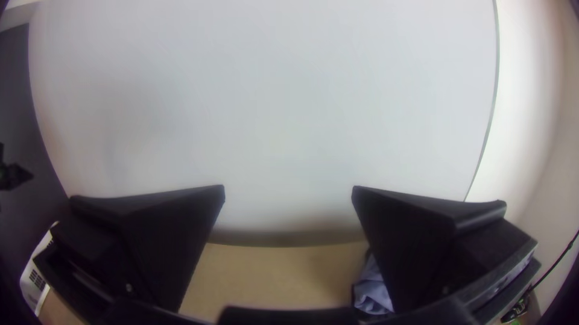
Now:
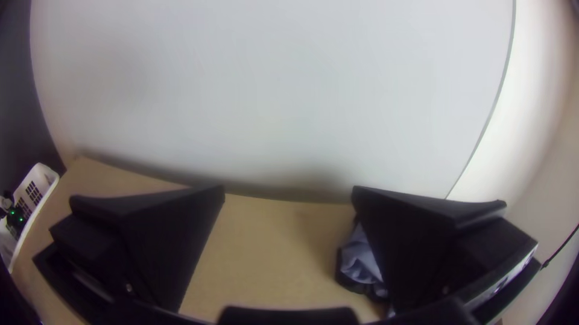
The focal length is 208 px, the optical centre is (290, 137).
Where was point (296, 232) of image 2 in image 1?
[311, 274]
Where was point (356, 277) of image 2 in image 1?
[369, 310]
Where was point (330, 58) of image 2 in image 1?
[318, 109]
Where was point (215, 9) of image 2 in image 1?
[201, 77]
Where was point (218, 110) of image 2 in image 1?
[222, 171]
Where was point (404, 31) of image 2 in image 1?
[387, 64]
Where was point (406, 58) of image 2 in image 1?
[394, 90]
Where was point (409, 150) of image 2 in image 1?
[413, 176]
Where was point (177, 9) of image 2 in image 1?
[167, 80]
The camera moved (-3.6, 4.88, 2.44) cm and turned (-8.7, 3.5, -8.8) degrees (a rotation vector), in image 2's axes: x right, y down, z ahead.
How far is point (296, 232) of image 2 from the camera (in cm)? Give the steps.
Same point in image 1: (311, 274)
Lens distortion: too large to triangulate
Depth by eye ≈ 43.1 cm
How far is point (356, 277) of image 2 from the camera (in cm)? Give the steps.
Same point in image 1: (369, 310)
Lens distortion: too large to triangulate
Depth by eye ≈ 30.2 cm
